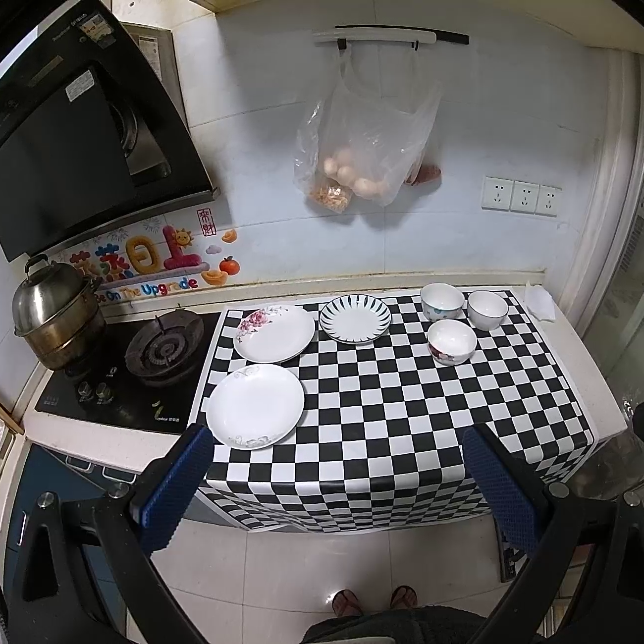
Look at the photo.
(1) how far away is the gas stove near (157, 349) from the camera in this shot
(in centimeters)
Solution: 71.7
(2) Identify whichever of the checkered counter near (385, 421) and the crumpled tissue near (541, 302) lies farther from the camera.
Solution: crumpled tissue
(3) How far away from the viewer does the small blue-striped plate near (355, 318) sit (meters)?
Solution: 0.775
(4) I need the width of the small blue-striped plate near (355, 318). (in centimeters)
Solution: 18.0
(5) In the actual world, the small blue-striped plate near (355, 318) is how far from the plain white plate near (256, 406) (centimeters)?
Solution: 33.4
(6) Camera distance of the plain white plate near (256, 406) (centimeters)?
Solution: 60.1
